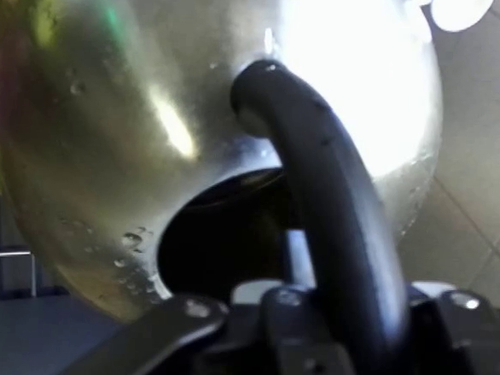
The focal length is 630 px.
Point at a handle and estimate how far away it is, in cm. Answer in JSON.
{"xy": [350, 235], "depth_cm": 11.3}
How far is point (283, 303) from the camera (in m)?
0.125
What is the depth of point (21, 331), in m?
0.482
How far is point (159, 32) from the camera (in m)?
0.152
